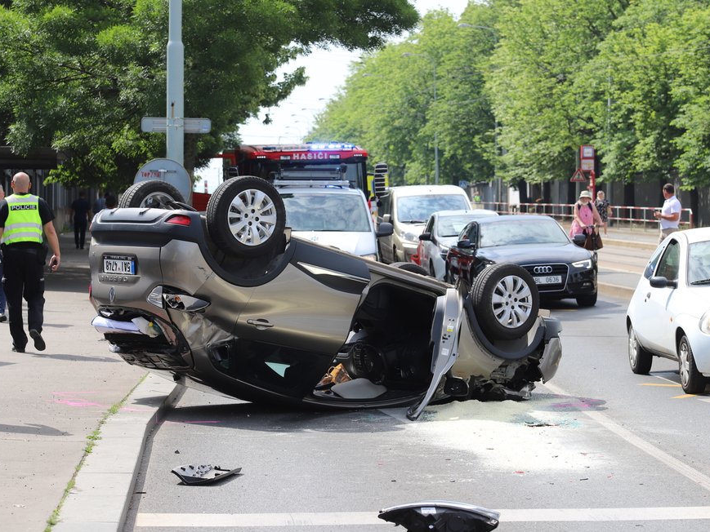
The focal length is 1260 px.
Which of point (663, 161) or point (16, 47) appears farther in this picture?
point (663, 161)

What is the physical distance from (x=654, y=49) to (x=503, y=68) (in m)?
15.1

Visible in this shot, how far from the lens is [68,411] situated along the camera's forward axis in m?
8.99

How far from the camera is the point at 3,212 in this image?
507 inches

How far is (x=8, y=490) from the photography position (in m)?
6.22

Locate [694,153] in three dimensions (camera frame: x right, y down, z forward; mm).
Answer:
(13015, -4302, 48180)

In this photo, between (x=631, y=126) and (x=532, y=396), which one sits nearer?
(x=532, y=396)

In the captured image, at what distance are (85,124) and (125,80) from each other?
1.46 m

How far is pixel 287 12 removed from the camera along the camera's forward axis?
24.7 metres

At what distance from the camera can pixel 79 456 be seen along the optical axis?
7.30 metres

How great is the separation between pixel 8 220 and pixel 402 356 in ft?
16.1

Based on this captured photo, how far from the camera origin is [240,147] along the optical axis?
2863 centimetres

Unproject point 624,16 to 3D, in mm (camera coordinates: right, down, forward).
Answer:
(11752, -10880, 54831)

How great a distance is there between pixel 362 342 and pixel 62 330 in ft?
21.1

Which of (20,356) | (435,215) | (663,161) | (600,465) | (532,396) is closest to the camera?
(600,465)

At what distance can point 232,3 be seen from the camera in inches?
926

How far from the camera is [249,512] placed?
6.34 metres

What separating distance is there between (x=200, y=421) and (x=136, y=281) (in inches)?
50.3

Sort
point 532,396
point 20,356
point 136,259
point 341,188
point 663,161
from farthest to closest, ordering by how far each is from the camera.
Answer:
point 663,161, point 341,188, point 20,356, point 532,396, point 136,259

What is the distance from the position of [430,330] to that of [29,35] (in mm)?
16720

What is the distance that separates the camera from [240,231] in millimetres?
8872

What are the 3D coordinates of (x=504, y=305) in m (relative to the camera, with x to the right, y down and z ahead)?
(1.16, 0.31, 9.78)

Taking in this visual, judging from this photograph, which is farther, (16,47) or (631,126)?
(631,126)
